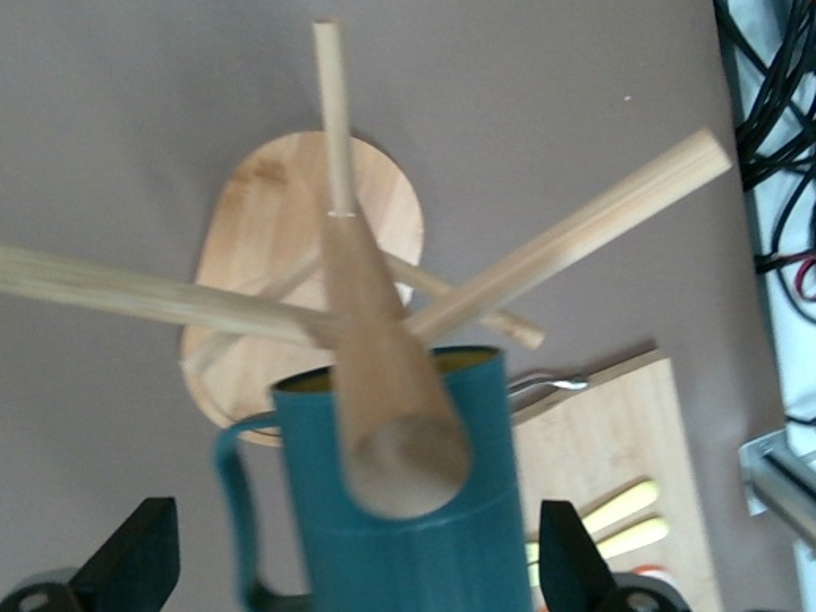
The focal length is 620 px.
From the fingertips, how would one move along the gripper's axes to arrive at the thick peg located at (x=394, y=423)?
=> Roughly 10 mm to the right, 45 mm up and 49 mm back.
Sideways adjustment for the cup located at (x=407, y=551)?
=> From here, 13 mm to the right.
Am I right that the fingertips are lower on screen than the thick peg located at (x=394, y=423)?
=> Yes.
